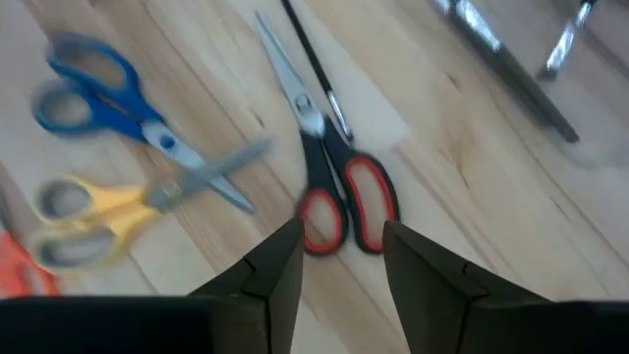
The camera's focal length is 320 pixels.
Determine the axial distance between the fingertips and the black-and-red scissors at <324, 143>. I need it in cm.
13 cm

